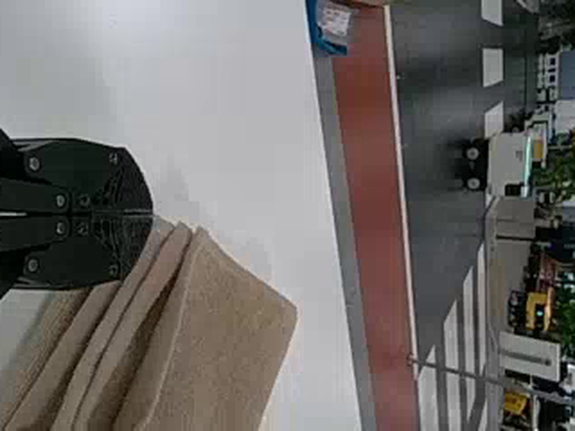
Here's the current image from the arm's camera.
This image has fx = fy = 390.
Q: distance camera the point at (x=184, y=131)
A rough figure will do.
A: 32 centimeters
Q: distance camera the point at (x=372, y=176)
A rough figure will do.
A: 261 centimeters
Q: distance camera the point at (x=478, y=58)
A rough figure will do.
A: 546 centimeters
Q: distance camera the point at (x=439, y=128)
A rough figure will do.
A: 391 centimeters
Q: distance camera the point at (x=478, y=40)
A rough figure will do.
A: 542 centimeters
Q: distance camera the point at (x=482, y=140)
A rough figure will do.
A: 480 centimeters
